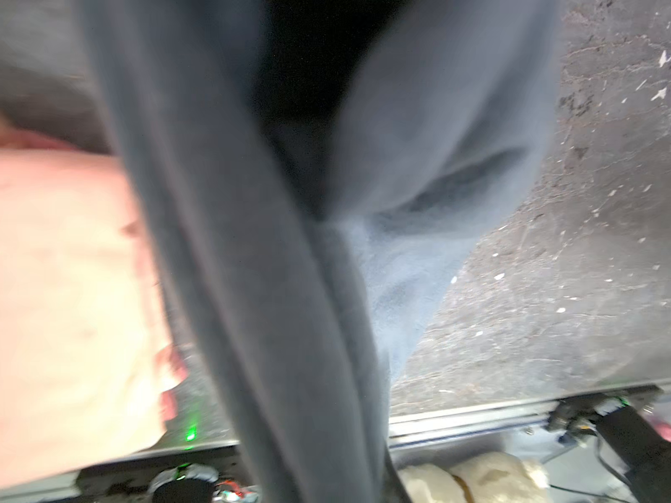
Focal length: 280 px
Along the optical axis, what's the offset from point x=69, y=273 to point x=154, y=430?
A) 19 millimeters
B) 71 millimeters
C) 37 millimeters
D) 136 millimeters
Answer: B
Point x=19, y=447: less than 400 millimeters from camera?
A) Yes
B) No
Answer: A
What depth does the camera see point x=609, y=108 at?
A) 382 millimeters
B) 728 millimeters
C) 201 millimeters
Answer: C
